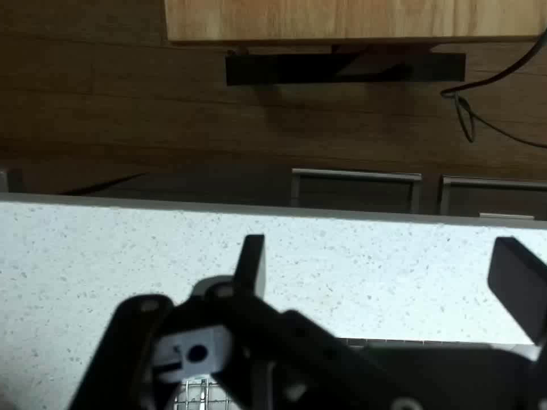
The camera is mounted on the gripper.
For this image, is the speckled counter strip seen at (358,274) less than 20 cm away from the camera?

no

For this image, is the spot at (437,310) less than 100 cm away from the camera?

yes

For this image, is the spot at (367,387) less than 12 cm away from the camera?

yes

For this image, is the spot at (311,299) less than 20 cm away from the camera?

no

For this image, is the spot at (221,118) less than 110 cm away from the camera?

no

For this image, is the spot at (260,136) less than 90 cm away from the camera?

no

